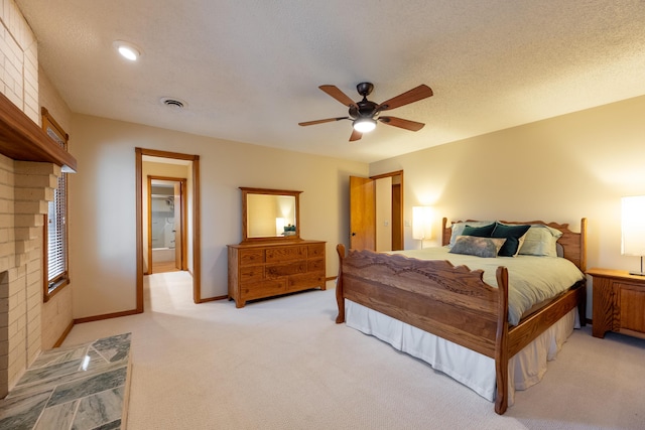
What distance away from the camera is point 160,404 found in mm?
1734

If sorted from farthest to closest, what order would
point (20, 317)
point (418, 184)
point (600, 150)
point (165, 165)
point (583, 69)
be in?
point (165, 165)
point (418, 184)
point (600, 150)
point (583, 69)
point (20, 317)

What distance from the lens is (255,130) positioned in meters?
3.63

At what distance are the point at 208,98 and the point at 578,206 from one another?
4.28m

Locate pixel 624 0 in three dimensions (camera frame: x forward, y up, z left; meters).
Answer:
(1.51, 1.21, -1.71)

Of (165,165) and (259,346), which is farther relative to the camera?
(165,165)

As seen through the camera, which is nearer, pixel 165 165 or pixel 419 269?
pixel 419 269

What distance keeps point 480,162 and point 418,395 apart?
3.33 m

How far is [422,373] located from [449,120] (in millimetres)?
2813

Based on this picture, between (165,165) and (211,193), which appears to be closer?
(211,193)

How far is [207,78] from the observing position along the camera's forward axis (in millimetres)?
2307

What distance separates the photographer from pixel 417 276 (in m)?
2.22

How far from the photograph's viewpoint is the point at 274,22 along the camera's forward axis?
65.6 inches

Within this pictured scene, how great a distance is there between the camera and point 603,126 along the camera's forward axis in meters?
2.90

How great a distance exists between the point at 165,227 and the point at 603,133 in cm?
906

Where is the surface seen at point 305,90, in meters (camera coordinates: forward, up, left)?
(2.50, 1.17, 0.16)

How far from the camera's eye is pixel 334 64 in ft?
6.87

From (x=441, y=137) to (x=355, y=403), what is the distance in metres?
3.64

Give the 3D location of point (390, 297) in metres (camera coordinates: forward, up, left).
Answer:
(2.48, -0.77, -0.63)

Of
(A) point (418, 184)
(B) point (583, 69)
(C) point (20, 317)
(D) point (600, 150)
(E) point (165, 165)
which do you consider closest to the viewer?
(C) point (20, 317)

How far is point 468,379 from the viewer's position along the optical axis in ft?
6.24

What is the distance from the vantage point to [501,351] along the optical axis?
1.66 metres

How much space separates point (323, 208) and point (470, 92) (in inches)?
121
